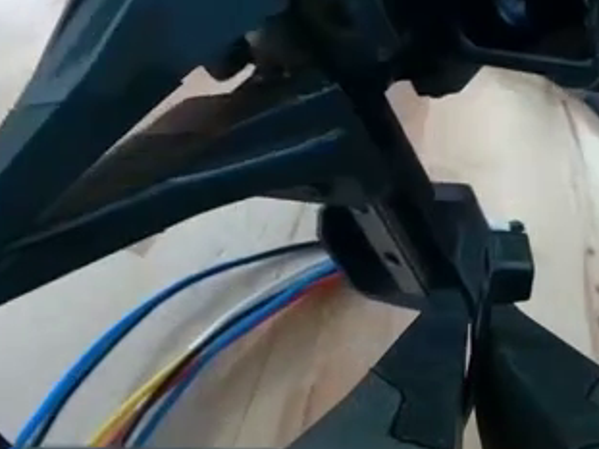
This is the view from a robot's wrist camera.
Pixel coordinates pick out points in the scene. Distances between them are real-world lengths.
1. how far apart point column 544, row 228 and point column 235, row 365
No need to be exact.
17 centimeters.
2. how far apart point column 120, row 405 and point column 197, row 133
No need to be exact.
9 centimeters.
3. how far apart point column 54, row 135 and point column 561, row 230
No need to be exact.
25 centimeters.
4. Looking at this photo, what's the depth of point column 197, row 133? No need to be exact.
13 centimeters.
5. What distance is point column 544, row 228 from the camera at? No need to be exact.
29 centimeters.
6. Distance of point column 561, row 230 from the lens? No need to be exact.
30 centimeters.
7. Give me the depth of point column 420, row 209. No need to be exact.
15 centimeters.
